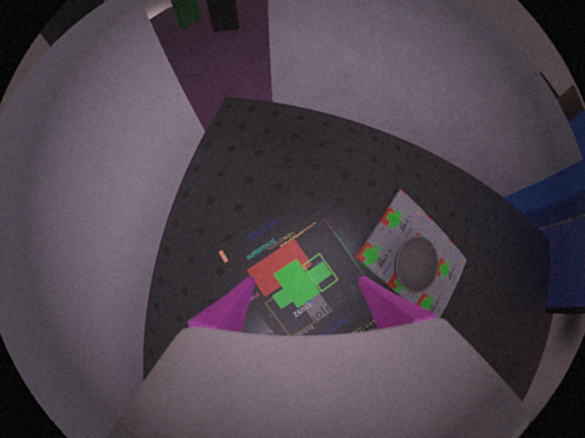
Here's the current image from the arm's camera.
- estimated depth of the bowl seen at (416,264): 242 mm
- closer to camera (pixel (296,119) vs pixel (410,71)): Pixel (296,119)
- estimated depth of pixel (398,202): 266 mm
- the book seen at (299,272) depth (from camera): 237 mm
